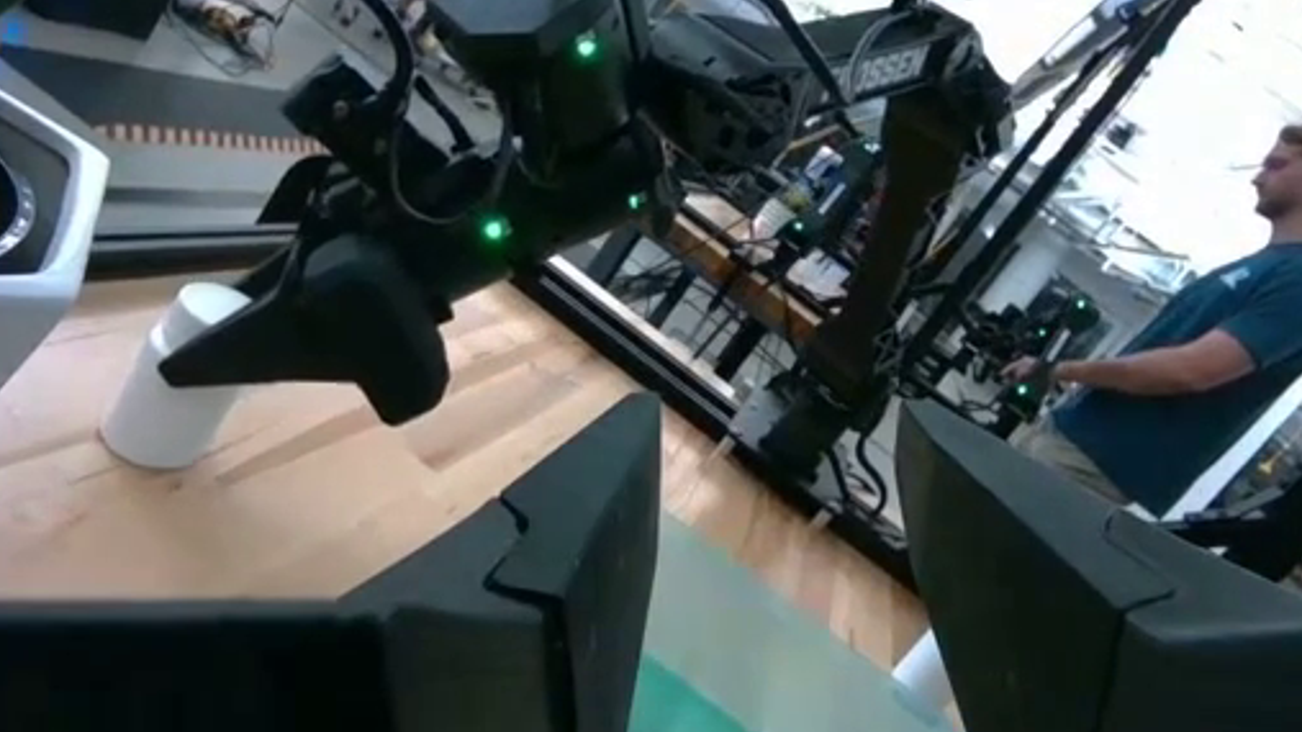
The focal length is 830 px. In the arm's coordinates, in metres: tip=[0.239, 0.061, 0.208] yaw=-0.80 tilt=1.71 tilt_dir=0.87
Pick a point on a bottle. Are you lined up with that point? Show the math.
Bottle: at (160, 422)
Going straight down, the gripper lands: below the image
Error right in the image ≈ -0.150 m
Error up in the image ≈ 0.207 m
Image right, in the arm's axes = (cos(yaw), sin(yaw)) = (cos(-0.80), sin(-0.80)) = (0.697, -0.717)
Image up, in the arm's axes = (-sin(yaw), cos(yaw)) = (0.717, 0.697)
Move = error right * image right + error up * image up = -0.150 * (0.697, -0.717) + 0.207 * (0.717, 0.697) = (0.044, 0.252) m
Target = tip + move = (0.239, 0.061) + (0.044, 0.252) = (0.283, 0.313) m
Length of the move = sqrt(0.044^2 + 0.252^2) = 0.256 m
Lined up (within 0.02 m)? 0.256 >= 0.02, so no
